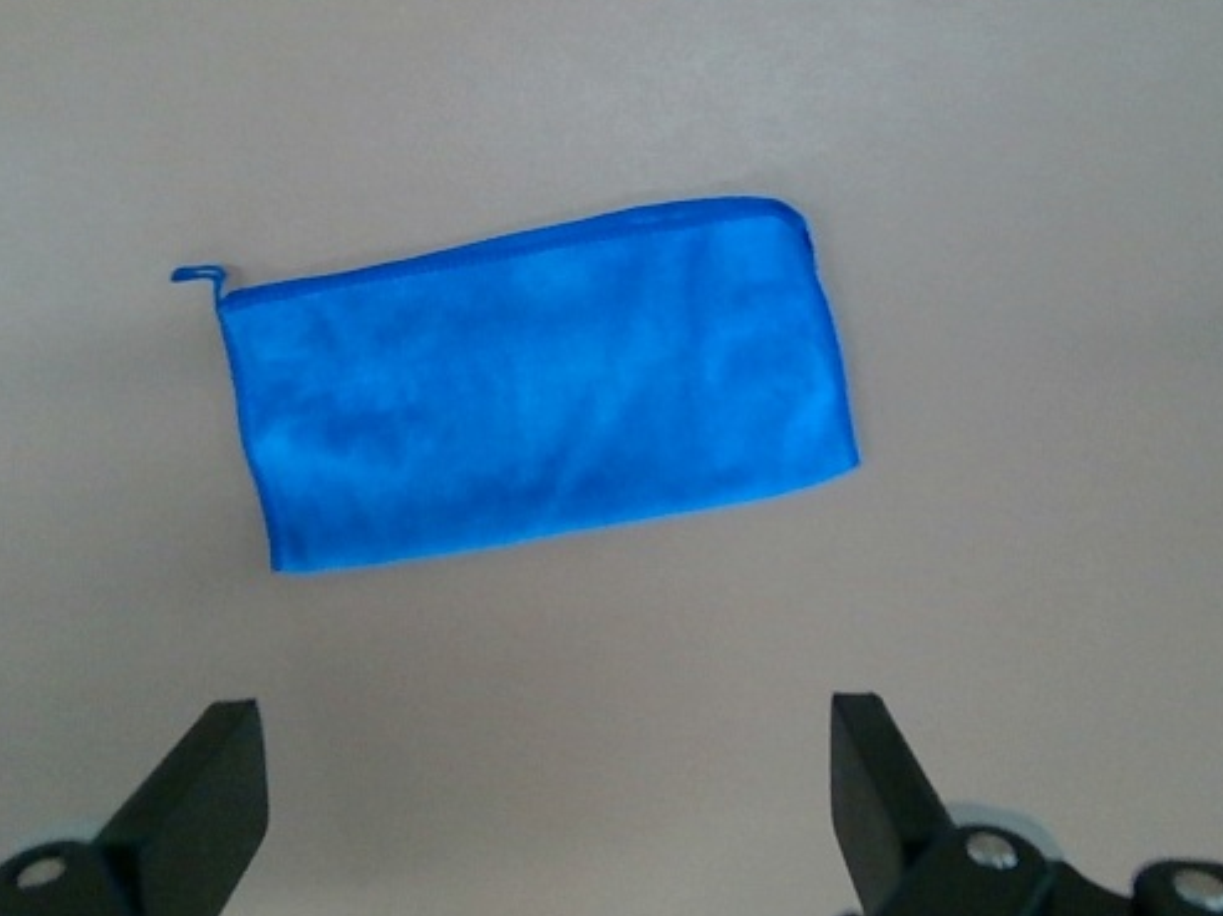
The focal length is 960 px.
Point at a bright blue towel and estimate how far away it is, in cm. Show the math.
Position in the image: (623, 366)
Opposite edges: (240, 422), (833, 327)
Size in pixels = √((833 - 240)² + (422 - 327)²) = 601 px
Physical size ≈ 29.5 cm
Depth = focal length × physical size / size in pixels = 960 × 29.5 / 601 = 47.1 cm
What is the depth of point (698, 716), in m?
0.506
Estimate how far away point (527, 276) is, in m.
0.463
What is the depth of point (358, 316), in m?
0.465
